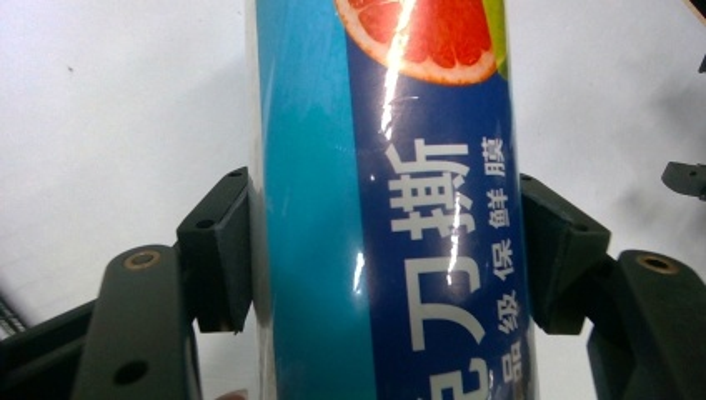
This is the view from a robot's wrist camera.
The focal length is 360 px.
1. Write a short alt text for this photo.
Dark gripper jaws on either side of a shiny blue package with Chinese text, above a white surface.
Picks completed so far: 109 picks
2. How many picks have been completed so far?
109 picks
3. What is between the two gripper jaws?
A blue package with Chinese writing
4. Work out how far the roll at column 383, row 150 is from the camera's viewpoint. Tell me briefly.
Roughly 6.8 centimetres.
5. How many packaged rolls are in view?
One
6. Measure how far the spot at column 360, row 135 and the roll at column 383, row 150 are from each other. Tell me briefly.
About 0.5 centimetres apart.
